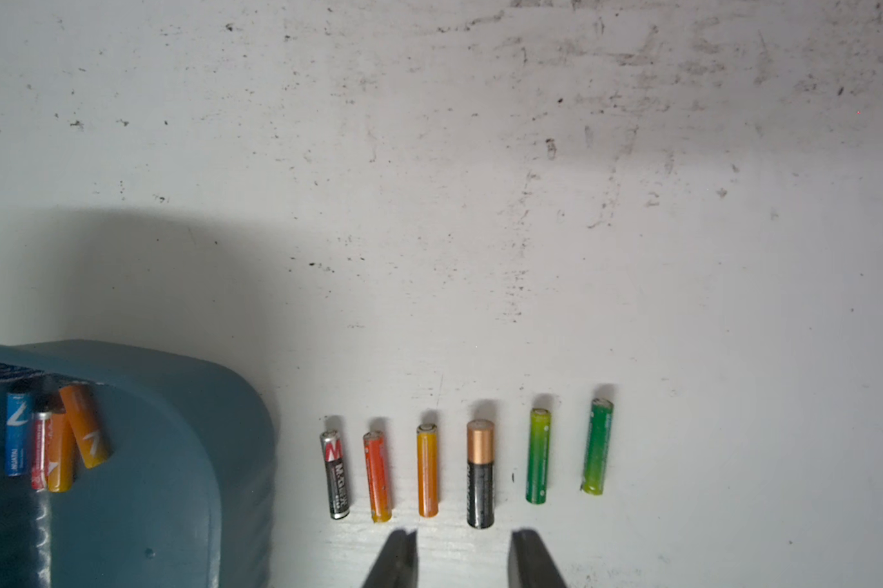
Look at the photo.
How far away is the dark teal storage box seen at (100,587) from the hand's fingertips? Measure in mm. No need to be exact. 274
Give the lateral move that would center the gripper on the orange battery seen at (62,442). Measure in mm. No need to be exact. Count right as positive. -212
Looking at the image, is the slim green cylindrical battery seen at (539,418) situated on the gripper's left or right? right
